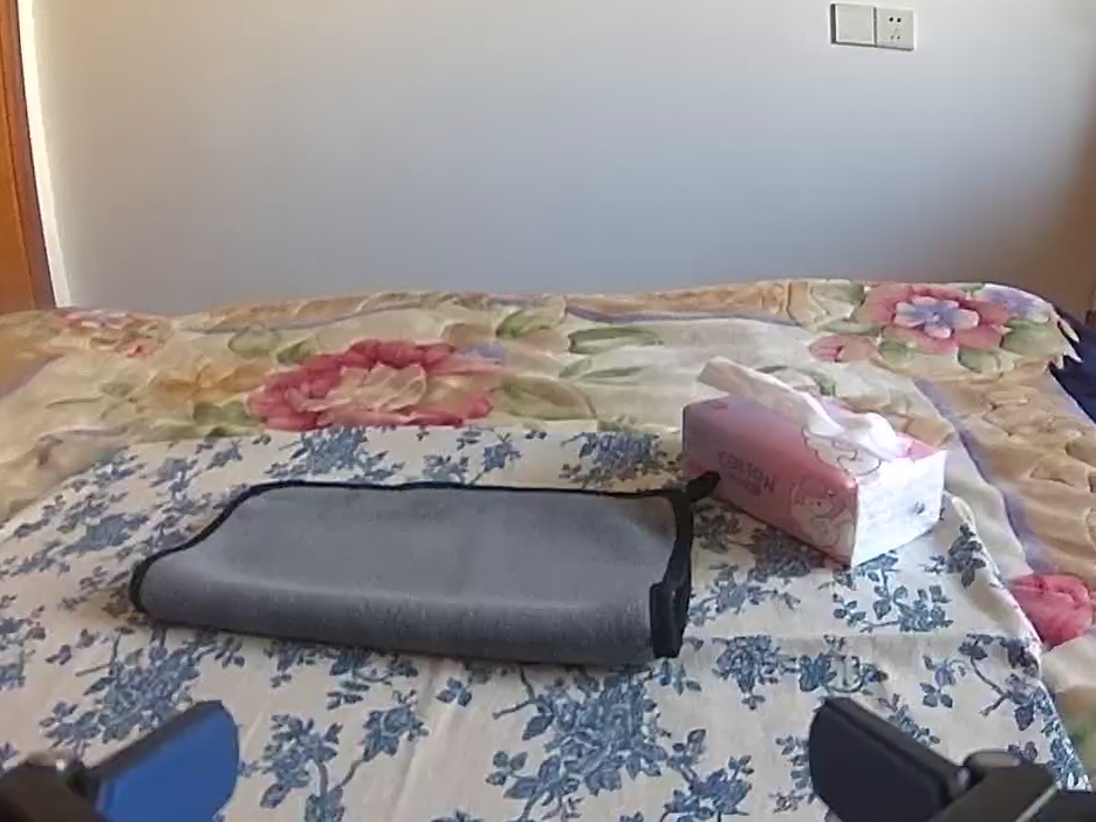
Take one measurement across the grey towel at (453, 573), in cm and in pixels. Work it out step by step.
Physical size ~ 30.7 cm
Endpoints: (137, 570), (690, 576)
Size in the image = sqrt((690 - 137)**2 + (576 - 570)**2) = 553 px
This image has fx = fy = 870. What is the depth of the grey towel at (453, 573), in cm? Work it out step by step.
Distance = focal length * physical size / size in the image = 870 * 30.7 / 553 = 48.3 cm
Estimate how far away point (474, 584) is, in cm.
46.6
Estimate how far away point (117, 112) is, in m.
1.76
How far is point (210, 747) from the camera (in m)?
0.11
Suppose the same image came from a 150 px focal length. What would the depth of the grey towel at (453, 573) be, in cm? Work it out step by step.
Distance = focal length * physical size / size in the image = 150 * 30.7 / 553 = 8.3 cm
